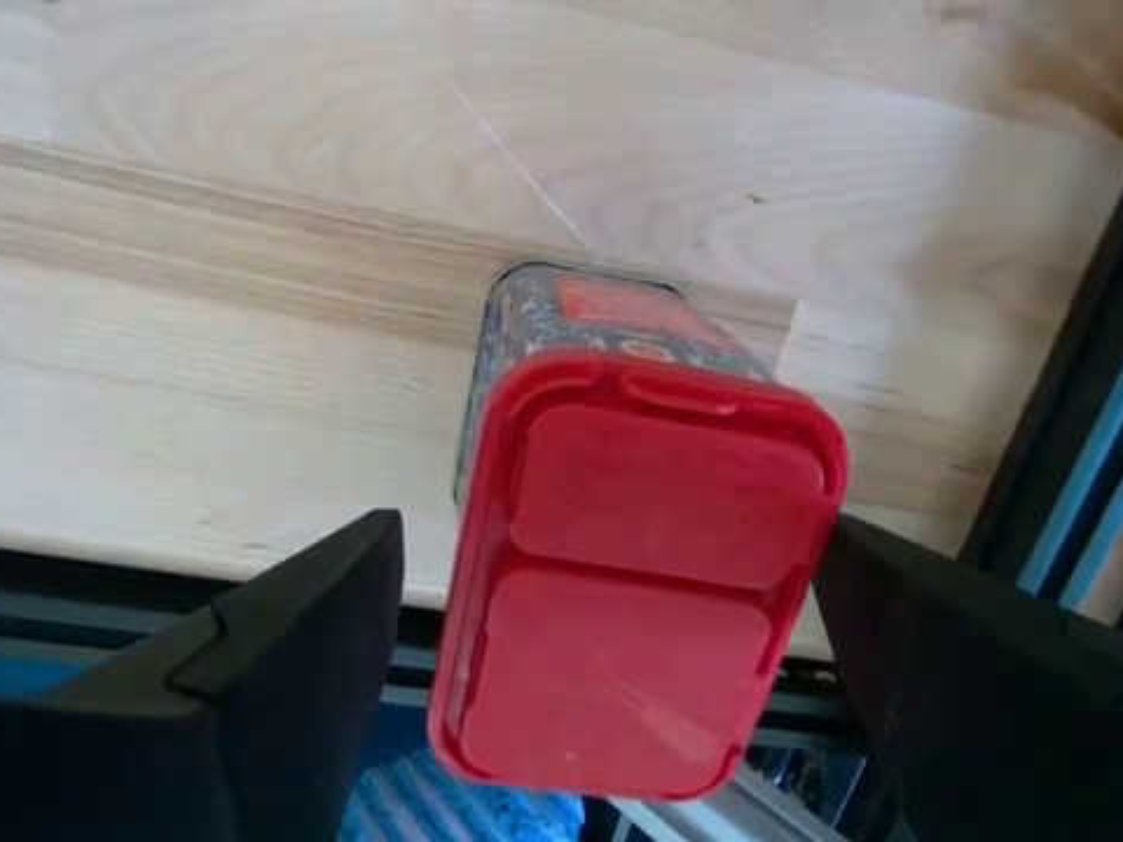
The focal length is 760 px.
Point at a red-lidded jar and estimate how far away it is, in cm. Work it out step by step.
Location: (630, 550)
Edges: (460, 512), (811, 578)
Size in pixels = √((811 - 460)² + (578 - 512)²) = 357 px
True size ≈ 4.7 cm
Distance = focal length × true size / size in pixels = 760 × 4.7 / 357 = 10.0 cm
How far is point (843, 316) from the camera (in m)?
0.173
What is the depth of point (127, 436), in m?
0.172
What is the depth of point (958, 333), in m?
0.177
